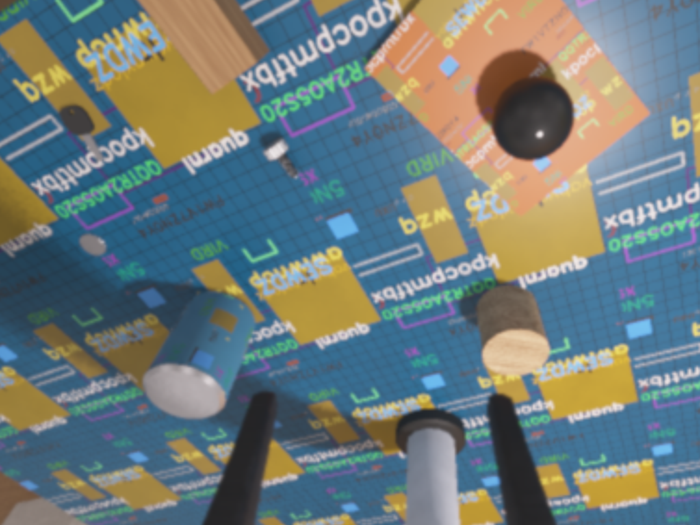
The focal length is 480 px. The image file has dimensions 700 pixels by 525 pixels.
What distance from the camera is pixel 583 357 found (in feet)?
1.672

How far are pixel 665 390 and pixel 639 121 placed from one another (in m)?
0.340

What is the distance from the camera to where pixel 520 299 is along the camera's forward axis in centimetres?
44.9

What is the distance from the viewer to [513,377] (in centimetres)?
54.0

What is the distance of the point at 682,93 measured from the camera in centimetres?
34.8

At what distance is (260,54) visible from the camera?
35.4cm

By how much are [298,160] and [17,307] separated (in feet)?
1.234

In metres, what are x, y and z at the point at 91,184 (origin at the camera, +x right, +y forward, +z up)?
(-0.230, 0.460, 0.069)

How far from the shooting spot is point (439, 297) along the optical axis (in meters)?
0.486

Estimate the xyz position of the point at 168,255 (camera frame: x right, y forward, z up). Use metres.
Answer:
(-0.178, 0.496, 0.007)

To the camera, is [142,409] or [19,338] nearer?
[19,338]

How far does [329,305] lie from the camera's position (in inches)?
20.05

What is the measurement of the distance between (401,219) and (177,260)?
0.752ft

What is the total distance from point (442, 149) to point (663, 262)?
0.238 meters

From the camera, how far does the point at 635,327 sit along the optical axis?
0.478m
